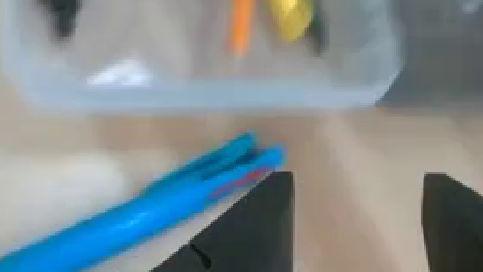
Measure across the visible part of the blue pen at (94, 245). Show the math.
Physical size ≈ 1.3 cm
Edge pixels: (82, 220), (102, 260)
Size in pixels = √((102 − 82)² + (260 − 220)²) = 45 px
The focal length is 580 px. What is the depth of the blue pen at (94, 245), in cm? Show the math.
Distance = focal length × physical size ÷ size in pixels = 580 × 1.3 ÷ 45 = 16.8 cm
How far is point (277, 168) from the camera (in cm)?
21.6
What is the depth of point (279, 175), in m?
0.10
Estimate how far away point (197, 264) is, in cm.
6.9
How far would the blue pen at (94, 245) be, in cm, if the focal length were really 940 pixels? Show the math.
Distance = focal length × physical size ÷ size in pixels = 940 × 1.3 ÷ 45 = 27.2 cm
